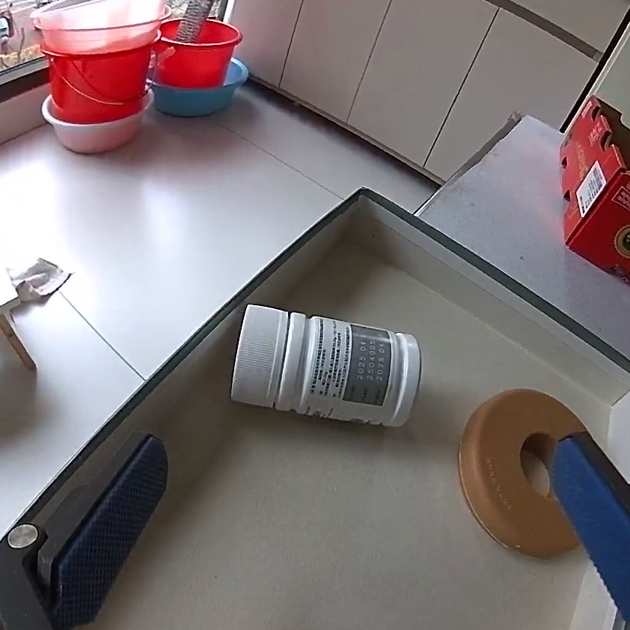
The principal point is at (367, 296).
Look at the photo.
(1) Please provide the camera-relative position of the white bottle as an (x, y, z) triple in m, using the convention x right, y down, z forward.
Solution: [-0.016, 0.022, 0.166]
